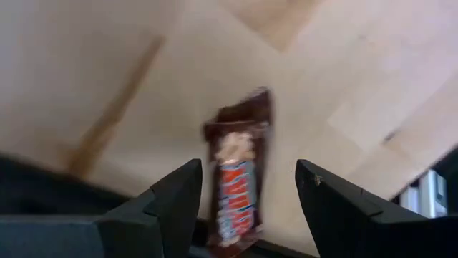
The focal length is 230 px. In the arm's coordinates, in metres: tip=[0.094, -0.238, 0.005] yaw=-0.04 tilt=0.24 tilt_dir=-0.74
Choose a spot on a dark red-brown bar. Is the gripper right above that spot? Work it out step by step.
Dark red-brown bar: pixel (236, 178)
Spot straight below the gripper: (248, 164)
Gap right in the picture ≈ -0.006 m
Gap up in the picture ≈ -0.006 m
Picture right, in the arm's axes = (cos(yaw), sin(yaw)) = (cos(-0.04), sin(-0.04)) = (0.999, -0.040)
Picture up, in the arm's axes = (-sin(yaw), cos(yaw)) = (0.040, 0.999)
Move = gap right × picture right + gap up × picture up = -0.006 × (0.999, -0.040) + (-0.006) × (0.040, 0.999) = (-0.006, -0.006) m
New position = tip + move = (0.094, -0.238) + (-0.006, -0.006) = (0.088, -0.244) m
Distance to move = √((-0.006)² + (-0.006)²) = 0.008 m
Lined up (within 0.02 m)? 0.008 < 0.02, so yes
